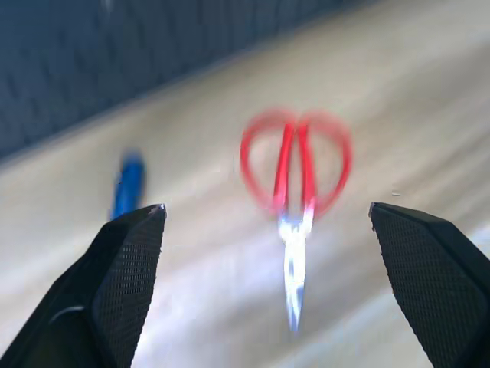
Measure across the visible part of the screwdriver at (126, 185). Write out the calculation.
Actual size ~ 2.4 cm
Endpoints: (116, 184), (144, 189)
Apparent size = sqrt((144 - 116)**2 + (189 - 184)**2) = 28 px
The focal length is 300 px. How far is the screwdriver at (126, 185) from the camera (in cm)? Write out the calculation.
Depth = focal length * actual size / apparent size = 300 * 2.4 / 28 = 25.7 cm
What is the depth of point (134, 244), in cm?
7.6
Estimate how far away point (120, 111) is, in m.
0.275
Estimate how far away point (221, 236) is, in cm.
22.9
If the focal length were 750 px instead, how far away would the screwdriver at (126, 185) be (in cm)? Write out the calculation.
Depth = focal length * actual size / apparent size = 750 * 2.4 / 28 = 64.3 cm
